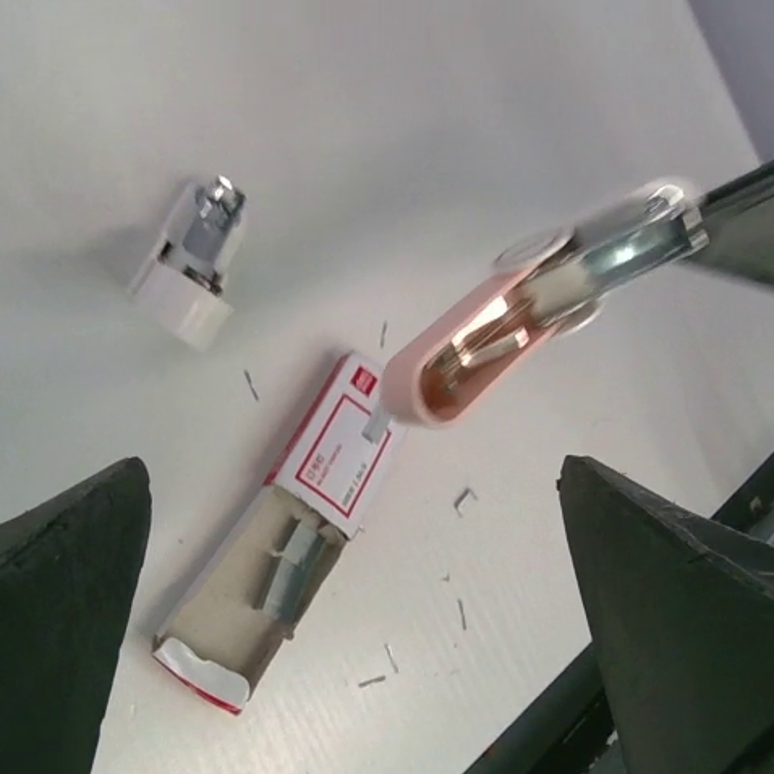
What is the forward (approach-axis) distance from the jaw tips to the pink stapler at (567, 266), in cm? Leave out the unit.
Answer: 7
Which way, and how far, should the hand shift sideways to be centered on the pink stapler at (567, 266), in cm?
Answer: 6 to the right
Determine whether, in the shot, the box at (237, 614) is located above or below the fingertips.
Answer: below
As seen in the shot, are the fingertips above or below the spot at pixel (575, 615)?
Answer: above
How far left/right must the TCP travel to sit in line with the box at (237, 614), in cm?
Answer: 4 to the left
